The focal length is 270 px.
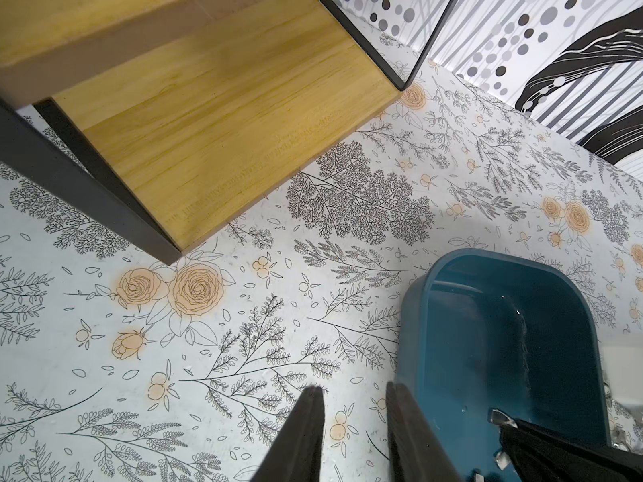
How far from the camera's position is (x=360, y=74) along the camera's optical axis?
0.978 ft

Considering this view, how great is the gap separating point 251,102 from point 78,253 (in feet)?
0.591

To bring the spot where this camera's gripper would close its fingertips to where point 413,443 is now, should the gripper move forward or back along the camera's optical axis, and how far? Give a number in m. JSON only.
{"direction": "back", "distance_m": 0.032}

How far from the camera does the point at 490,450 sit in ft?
0.741

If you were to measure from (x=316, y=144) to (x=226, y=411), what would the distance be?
0.225 m

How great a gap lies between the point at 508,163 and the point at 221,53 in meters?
0.340

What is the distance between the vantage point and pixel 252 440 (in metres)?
0.208

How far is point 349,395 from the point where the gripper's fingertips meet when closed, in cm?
14.8

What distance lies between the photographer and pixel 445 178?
0.294 meters

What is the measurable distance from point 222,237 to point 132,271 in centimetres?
6.8

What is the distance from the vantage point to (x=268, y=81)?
276 millimetres

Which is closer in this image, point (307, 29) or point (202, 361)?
point (202, 361)

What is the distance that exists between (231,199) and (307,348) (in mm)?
135

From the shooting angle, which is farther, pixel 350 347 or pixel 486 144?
pixel 486 144

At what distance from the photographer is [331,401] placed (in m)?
0.221

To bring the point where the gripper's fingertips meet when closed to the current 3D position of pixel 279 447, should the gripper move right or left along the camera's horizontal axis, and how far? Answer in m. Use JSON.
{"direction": "left", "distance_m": 0.020}

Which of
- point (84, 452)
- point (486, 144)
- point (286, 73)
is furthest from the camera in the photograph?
point (486, 144)

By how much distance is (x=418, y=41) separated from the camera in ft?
1.148

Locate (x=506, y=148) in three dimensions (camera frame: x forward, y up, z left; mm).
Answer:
(321, 111, -235)

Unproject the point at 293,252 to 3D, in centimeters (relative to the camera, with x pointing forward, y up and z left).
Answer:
(24.8, -0.9, 2.4)

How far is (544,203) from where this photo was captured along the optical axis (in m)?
0.310

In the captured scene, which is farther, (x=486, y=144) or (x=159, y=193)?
(x=486, y=144)

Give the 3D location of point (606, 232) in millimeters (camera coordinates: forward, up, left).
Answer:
(315, 10, -372)

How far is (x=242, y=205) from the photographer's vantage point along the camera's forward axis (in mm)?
242

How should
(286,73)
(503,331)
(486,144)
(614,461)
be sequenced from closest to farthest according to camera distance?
(614,461) < (503,331) < (286,73) < (486,144)

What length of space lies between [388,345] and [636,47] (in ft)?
1.322

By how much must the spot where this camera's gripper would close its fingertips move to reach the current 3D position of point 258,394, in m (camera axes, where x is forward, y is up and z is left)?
(0.122, -0.060, 0.058)
